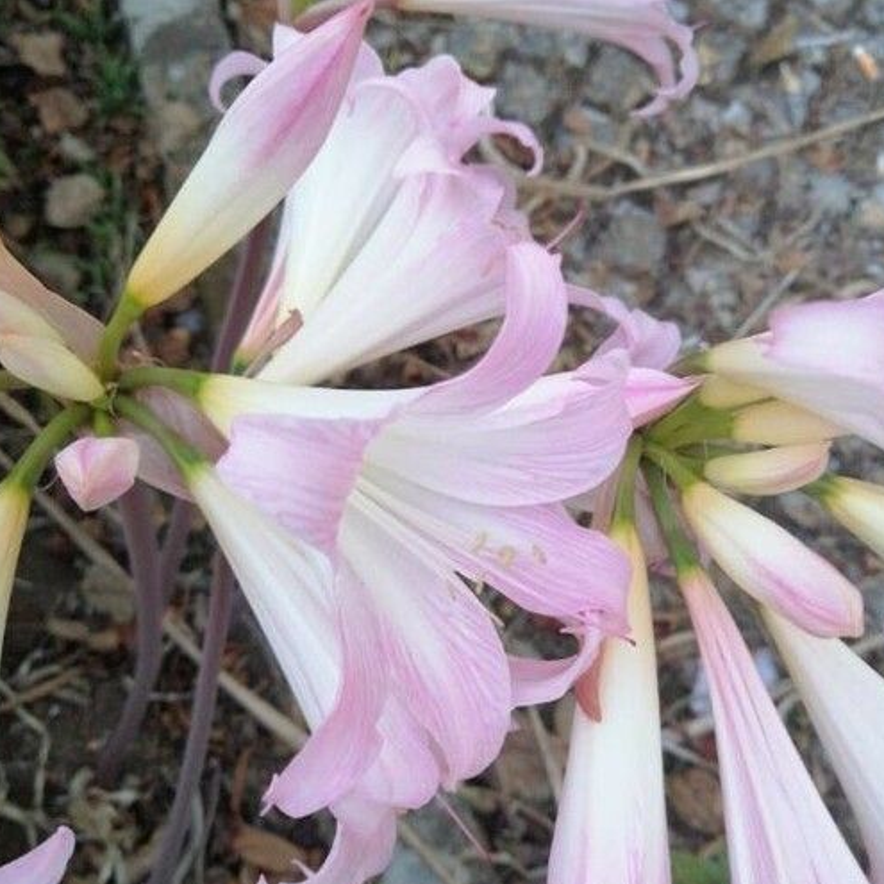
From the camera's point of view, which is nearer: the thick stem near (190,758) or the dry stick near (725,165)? the thick stem
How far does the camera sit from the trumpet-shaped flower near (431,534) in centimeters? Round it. around 39 cm
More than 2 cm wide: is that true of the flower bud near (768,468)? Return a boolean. false
